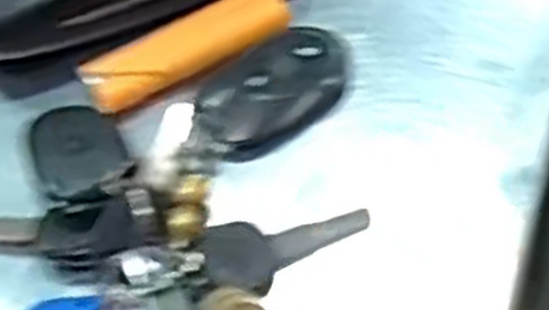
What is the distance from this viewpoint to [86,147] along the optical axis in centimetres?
37.3

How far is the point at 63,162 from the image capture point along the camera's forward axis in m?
0.369

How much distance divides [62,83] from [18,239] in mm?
71

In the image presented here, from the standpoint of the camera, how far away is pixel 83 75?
39.4 cm

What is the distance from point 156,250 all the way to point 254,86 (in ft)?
0.253

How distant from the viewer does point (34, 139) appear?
0.379m

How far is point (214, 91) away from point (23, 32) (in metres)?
0.078

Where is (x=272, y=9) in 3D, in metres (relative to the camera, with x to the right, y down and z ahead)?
(-0.001, -0.058, 0.403)

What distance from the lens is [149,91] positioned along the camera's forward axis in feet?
1.276

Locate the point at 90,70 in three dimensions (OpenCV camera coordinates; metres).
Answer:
(-0.070, -0.032, 0.395)

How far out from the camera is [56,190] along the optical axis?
1.179 feet

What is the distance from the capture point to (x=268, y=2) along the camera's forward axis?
40.4 centimetres

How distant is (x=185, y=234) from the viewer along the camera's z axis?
13.66 inches

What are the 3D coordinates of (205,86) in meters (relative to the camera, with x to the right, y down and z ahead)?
(-0.026, -0.027, 0.392)

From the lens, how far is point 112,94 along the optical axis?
38.8 cm

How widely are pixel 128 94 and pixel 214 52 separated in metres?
0.037
